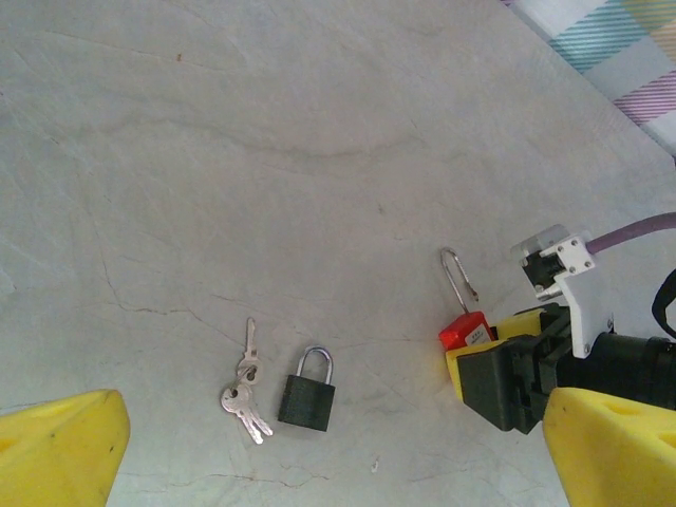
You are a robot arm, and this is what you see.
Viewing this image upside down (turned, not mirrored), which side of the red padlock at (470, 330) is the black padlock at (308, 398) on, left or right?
right

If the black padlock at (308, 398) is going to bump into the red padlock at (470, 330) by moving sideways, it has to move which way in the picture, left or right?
right

